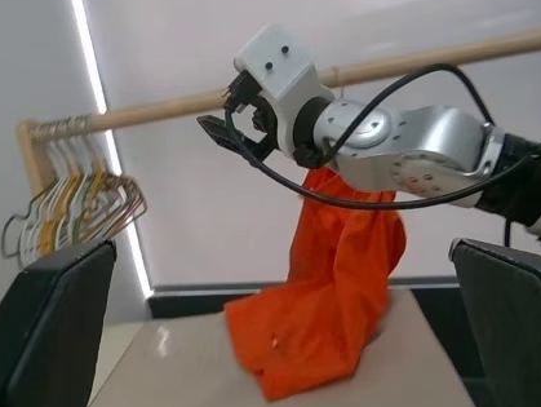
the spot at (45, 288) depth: 0.073 metres
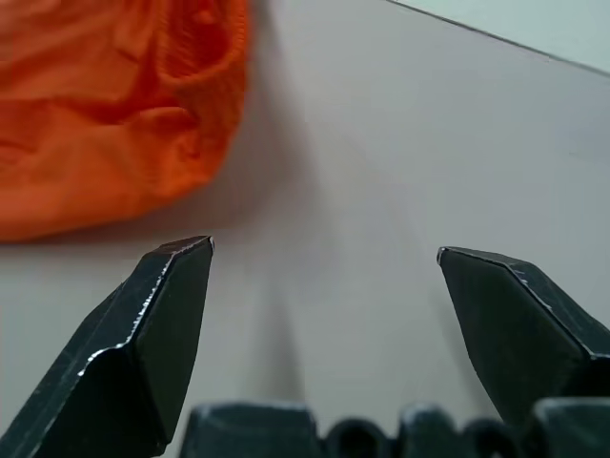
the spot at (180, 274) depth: 0.073 metres
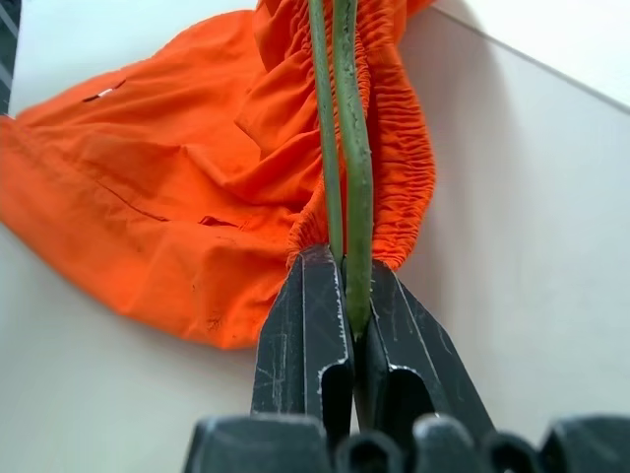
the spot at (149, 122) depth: 0.247 metres
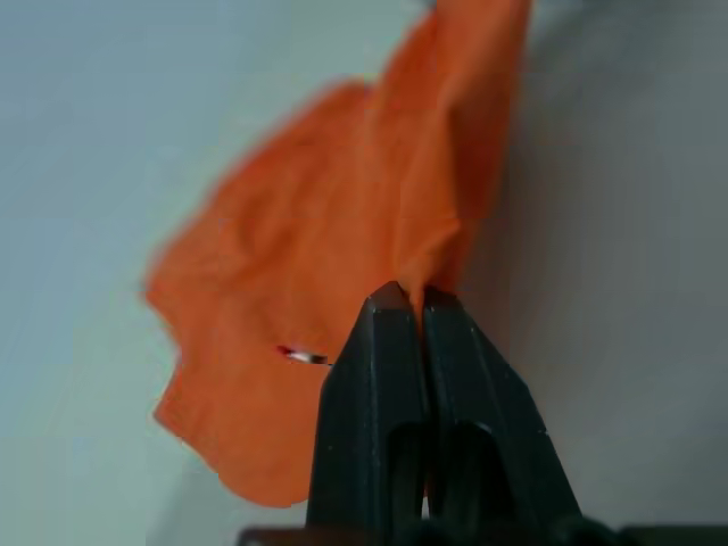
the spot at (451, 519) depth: 0.064 metres
